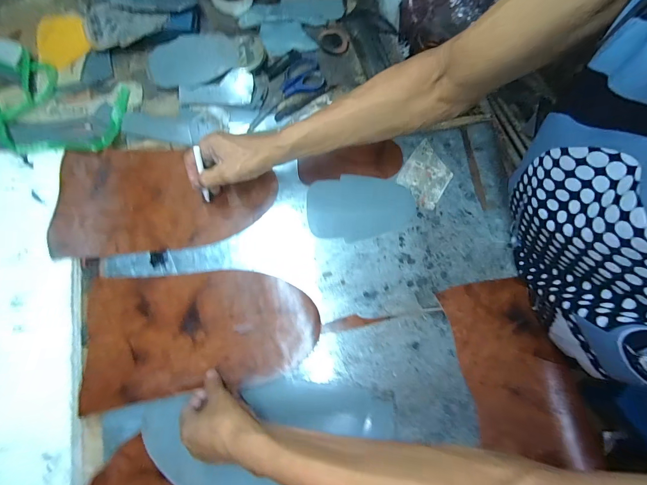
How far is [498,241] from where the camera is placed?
1.472 ft

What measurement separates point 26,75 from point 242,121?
38.7cm

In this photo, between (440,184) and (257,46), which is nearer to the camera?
(440,184)

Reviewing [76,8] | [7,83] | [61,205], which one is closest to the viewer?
[61,205]

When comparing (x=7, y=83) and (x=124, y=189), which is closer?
(x=124, y=189)

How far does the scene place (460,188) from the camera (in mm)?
465

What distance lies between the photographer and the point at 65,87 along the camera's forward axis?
1.735ft

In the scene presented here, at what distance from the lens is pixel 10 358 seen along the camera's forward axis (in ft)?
1.286

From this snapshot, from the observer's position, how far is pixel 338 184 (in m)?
0.475

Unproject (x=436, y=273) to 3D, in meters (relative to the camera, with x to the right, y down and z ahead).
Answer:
(0.168, 0.045, 0.443)

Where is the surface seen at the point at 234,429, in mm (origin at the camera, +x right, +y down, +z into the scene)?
(-90, 188, 301)

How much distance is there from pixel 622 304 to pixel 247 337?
0.408 metres

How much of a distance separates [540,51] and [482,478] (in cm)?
34.4

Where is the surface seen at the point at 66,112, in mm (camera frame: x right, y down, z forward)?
(-444, -225, 515)

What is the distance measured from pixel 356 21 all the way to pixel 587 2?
47.4cm

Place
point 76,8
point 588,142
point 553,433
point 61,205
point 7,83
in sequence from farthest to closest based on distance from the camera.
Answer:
point 76,8 → point 7,83 → point 61,205 → point 553,433 → point 588,142

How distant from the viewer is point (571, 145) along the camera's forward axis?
0.235 metres

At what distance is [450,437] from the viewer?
1.282ft

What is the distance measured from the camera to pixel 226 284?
43.9 centimetres

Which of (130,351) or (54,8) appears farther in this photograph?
(54,8)

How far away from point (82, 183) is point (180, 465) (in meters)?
0.426

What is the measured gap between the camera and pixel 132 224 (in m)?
0.455

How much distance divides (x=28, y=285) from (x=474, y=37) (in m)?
0.618
